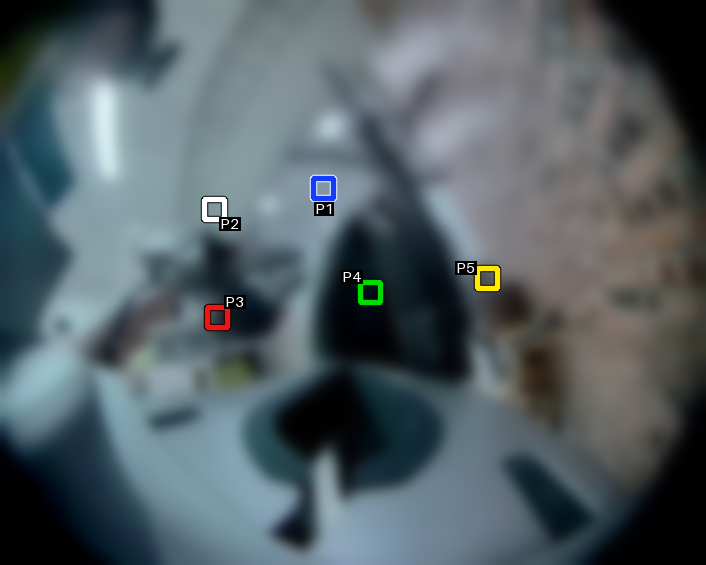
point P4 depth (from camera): 24 centimetres
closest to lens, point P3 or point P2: point P3
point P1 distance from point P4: 587 centimetres
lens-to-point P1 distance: 511 centimetres
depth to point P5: 263 centimetres
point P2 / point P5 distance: 431 centimetres
